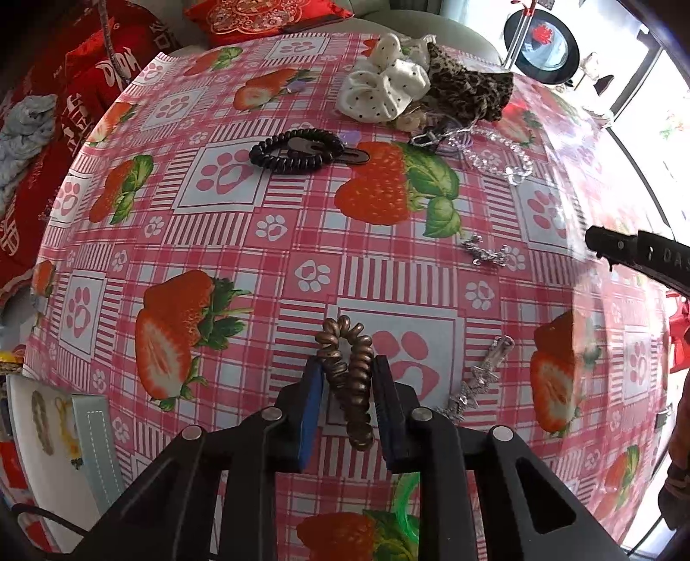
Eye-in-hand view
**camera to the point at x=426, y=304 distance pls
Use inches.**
6in

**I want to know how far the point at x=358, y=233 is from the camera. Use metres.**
0.15m

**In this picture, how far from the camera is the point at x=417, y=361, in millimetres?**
134mm

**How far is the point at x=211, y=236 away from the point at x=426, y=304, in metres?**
0.14m

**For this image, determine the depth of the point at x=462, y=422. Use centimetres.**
13cm

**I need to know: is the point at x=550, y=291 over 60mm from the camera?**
yep

